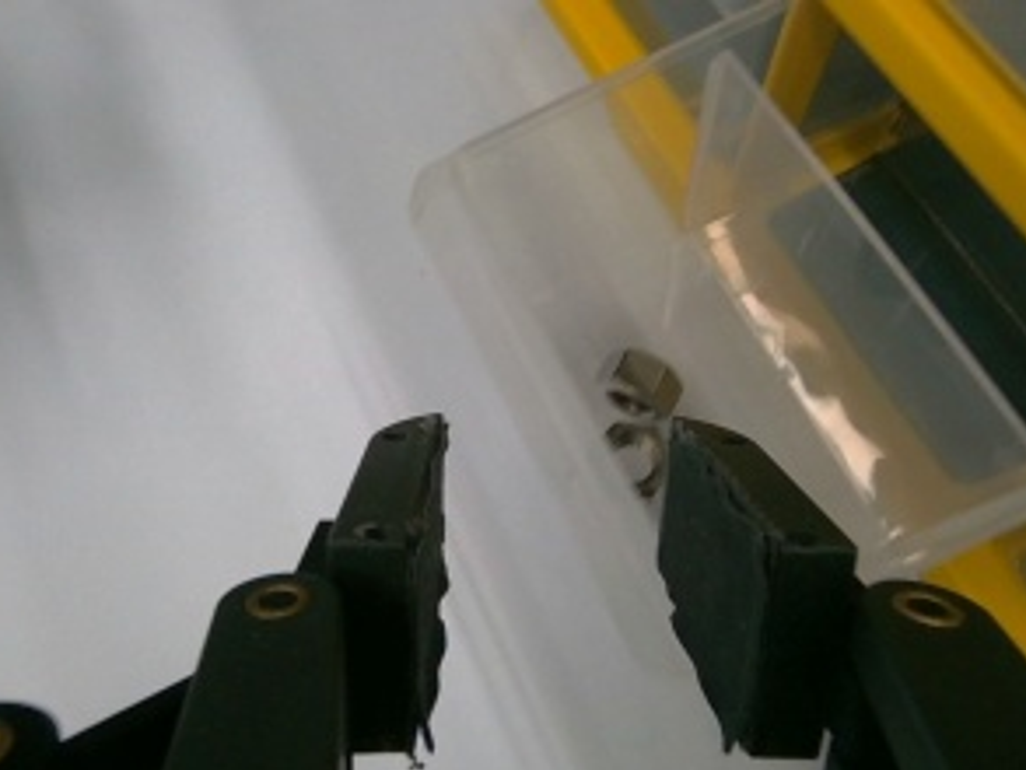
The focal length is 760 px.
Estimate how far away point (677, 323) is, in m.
0.259
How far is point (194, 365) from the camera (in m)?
0.277
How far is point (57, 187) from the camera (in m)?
0.311
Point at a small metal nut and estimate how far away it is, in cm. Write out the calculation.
Location: (642, 383)
Edges: (608, 368), (673, 401)
Size in the image = sqrt((673 - 608)**2 + (401 - 368)**2) = 73 px
Physical size ~ 2.4 cm
Distance from the camera = focal length * physical size / size in the image = 760 * 2.4 / 73 = 25.0 cm
